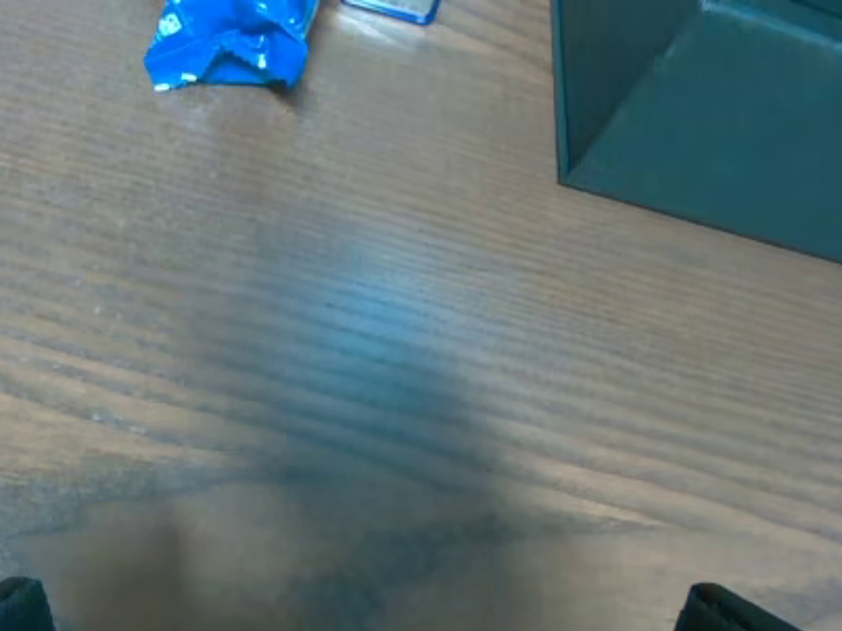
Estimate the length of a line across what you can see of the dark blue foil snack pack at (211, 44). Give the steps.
Actual size: about 5.2 cm
Endpoints: (151, 44), (306, 44)
Size in pixels = 306 - 151 = 155 px
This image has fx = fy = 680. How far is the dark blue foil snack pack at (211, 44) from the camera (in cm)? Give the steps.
Distance = focal length * actual size / size in pixels = 680 * 5.2 / 155 = 22.8 cm
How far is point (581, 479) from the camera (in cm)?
20.5
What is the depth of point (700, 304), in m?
0.248
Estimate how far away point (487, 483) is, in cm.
19.7
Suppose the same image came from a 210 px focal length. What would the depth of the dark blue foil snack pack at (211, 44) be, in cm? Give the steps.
Distance = focal length * actual size / size in pixels = 210 * 5.2 / 155 = 7.0 cm
